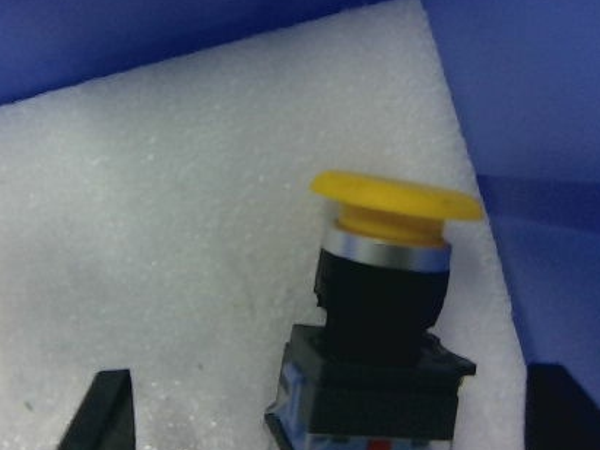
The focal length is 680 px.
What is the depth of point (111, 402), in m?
0.131
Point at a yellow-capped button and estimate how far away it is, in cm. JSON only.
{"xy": [400, 212], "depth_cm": 13.6}
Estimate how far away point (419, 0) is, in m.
0.177
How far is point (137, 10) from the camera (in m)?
0.148
